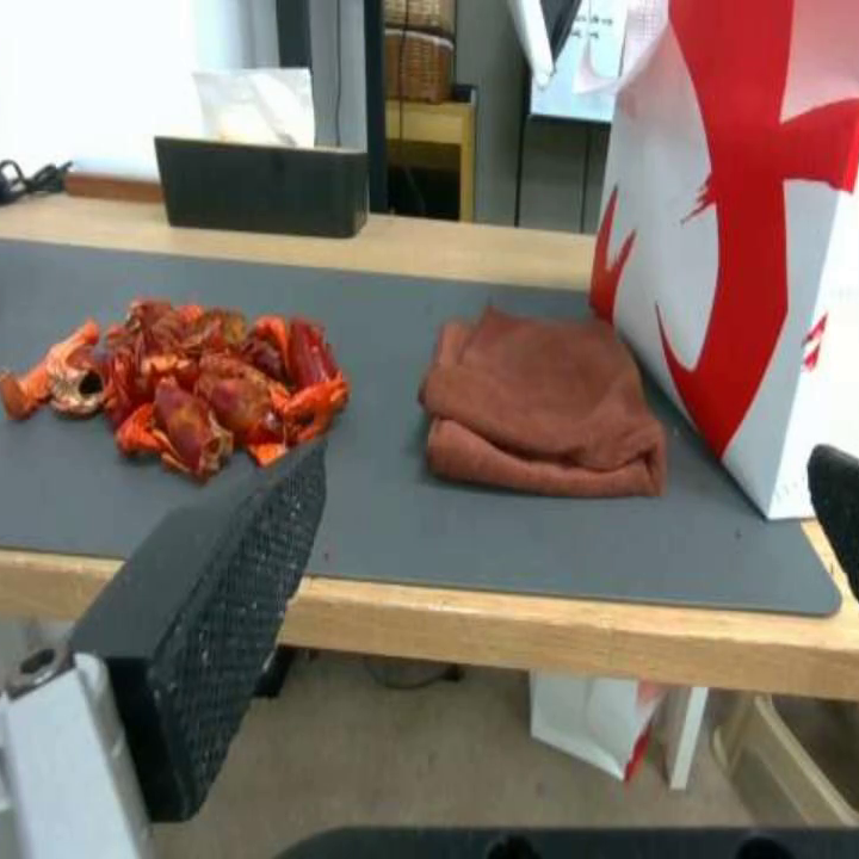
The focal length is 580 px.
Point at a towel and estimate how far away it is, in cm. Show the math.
Location: (536, 407)
Edges: (420, 391), (651, 415)
Span in the image = √((651 − 420)² + (415 − 391)²) = 232 px
Actual span ≈ 13.7 cm
Depth = focal length × actual span ÷ span in the image = 580 × 13.7 ÷ 232 = 34.2 cm
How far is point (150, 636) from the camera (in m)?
0.07
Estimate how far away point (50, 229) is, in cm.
66.3
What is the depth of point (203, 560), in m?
0.08
